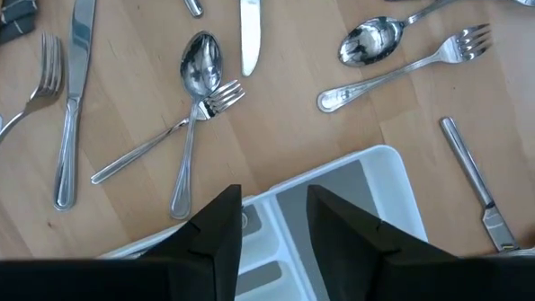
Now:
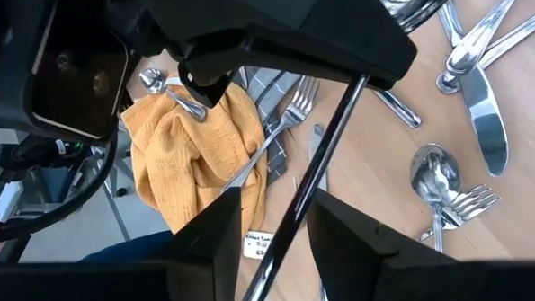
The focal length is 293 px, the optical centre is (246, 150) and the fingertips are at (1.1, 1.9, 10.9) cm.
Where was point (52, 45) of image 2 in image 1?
out of view
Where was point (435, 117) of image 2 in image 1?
[215, 12]
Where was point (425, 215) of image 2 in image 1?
[185, 105]
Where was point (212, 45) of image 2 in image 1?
out of view
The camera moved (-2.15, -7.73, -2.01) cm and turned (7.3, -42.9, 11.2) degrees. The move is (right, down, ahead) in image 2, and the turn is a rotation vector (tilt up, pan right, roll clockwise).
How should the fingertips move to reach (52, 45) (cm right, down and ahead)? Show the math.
In image 1: out of view, so can't triangulate
Depth ≈ 9.2 cm
Right of the camera = (x − centre x) × depth / focal length = (52 − 246) × 9.2 / 293 = -6.1 cm
Down from the camera = (y − centre y) × depth / focal length = (45 − 150) × 9.2 / 293 = -3.3 cm
From the fingertips = (right, down, depth) − fingertips = (-6.1, -3.3, 9.2) − (1.1, 1.9, 10.9) = (-7.2, -5.2, -1.7) cm
Between the fingers? no
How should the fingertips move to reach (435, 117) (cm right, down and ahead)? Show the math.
In image 1: (215, 12)
Lens distortion: small
Without the rotation = (215, 12) rotated by (-7.3, 42.9, -11.2) degrees = (428, 21)
Parallax in y = 21 − 117 = -96 px
Pixels from centre = 21 − 150 = -129 px
Depth = (focal length × move down − pixels from centre × move ahead) / parallax = (293 × (-7.73) − (-129) × (-2.01)) / (-96) = (-2264.89 − 259.29) / (-96) = -2524.18 / (-96) = 26.3 cm
Right of the camera ≈ 17.2 cm
Down from the camera ≈ -3.0 cm
From the fingertips = (right, down, depth) − fingertips = (17.2, -3.0, 26.3) − (1.1, 1.9, 10.9) = (16.1, -4.9, 15.4) cm
Between the fingers? no
